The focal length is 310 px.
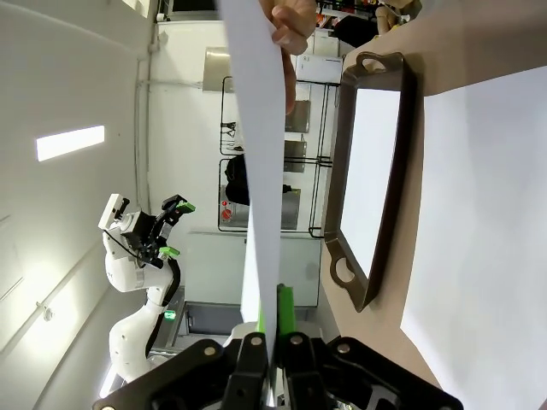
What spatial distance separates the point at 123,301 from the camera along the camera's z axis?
3.343m

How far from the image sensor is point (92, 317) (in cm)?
260.6

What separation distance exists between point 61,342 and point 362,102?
2.797 meters

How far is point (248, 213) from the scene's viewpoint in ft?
14.685

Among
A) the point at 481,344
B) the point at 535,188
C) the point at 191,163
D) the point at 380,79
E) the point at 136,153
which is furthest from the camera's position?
the point at 191,163

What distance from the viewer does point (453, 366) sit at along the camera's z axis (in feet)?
0.800

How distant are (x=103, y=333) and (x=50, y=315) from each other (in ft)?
3.481

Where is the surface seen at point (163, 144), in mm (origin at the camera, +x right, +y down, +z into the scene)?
(-1594, -980, 4091)

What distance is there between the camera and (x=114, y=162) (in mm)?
3207

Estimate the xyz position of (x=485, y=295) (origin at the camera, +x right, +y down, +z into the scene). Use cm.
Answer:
(18.1, 7.1, 21.6)

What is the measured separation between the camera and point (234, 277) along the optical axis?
4826mm

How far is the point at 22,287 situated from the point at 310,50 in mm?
4083

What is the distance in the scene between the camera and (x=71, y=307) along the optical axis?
2240 millimetres

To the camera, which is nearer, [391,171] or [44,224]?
[391,171]

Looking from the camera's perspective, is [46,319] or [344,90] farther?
[46,319]

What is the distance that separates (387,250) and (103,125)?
10.966 ft

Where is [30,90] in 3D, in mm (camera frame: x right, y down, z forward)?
(-1834, -925, 1624)

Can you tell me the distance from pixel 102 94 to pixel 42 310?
226.3 cm

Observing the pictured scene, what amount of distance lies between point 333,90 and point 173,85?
219.1 centimetres

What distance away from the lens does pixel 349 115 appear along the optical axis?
595mm

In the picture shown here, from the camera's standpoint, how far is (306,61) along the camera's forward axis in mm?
3441

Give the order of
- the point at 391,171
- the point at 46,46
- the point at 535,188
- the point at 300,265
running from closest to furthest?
the point at 535,188
the point at 391,171
the point at 46,46
the point at 300,265

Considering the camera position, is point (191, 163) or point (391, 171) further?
point (191, 163)
